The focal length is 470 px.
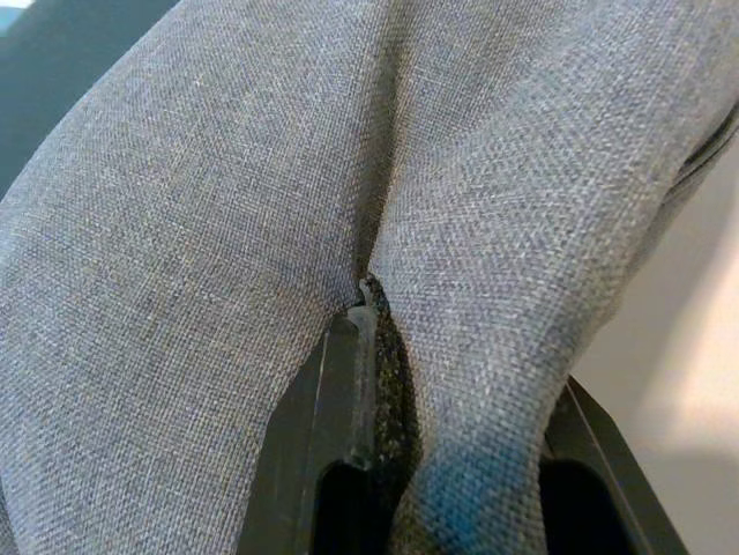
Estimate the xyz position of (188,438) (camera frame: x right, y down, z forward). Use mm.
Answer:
(-33, 30, 84)

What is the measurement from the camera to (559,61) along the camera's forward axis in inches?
3.43

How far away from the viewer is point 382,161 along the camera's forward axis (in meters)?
0.105

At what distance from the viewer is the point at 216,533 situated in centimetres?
7.8

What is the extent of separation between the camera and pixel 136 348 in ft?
0.294

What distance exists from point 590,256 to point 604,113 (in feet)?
0.080

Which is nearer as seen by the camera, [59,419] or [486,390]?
[486,390]

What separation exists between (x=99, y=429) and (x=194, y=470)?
0.065 ft

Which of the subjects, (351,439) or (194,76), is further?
(194,76)

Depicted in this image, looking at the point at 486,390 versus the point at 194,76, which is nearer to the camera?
the point at 486,390

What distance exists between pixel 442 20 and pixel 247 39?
48 millimetres

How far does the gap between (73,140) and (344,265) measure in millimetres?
75

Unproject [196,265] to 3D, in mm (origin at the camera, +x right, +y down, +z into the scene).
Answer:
(-36, -1, 96)

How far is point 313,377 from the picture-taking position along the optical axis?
0.237 ft

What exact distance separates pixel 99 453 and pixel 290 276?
4.7 cm

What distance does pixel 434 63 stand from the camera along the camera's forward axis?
0.352 feet

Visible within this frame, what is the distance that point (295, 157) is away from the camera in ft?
0.336

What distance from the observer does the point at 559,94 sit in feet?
0.261

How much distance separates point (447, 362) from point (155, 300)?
0.197 feet

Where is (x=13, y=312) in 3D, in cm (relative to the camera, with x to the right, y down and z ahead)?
(-7.5, 0.8, 9.8)

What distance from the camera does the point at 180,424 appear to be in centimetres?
8.5
